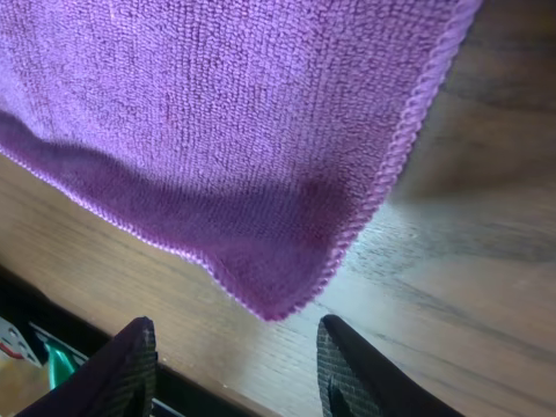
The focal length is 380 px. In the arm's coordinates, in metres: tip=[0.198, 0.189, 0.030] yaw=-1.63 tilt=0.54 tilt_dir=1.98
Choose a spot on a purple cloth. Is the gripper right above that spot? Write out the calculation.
Purple cloth: pixel (216, 117)
Going straight down, the gripper lands at: (263, 291)
Gap right in the image: about -0.028 m
Gap up in the image: about 0.037 m
Image right, in the arm's axes = (cos(yaw), sin(yaw)) = (cos(-1.63), sin(-1.63)) = (-0.059, -0.998)
Image up, in the arm's axes = (-sin(yaw), cos(yaw)) = (0.998, -0.059)
Move = gap right * image right + gap up * image up = -0.028 * (-0.059, -0.998) + 0.037 * (0.998, -0.059) = (0.039, 0.026) m
Goal = tip + move = (0.198, 0.189) + (0.039, 0.026) = (0.237, 0.215) m
Distance to move = sqrt(0.039^2 + 0.026^2) = 0.047 m
Lined up (within 0.02 m)? 0.047 >= 0.02, so no
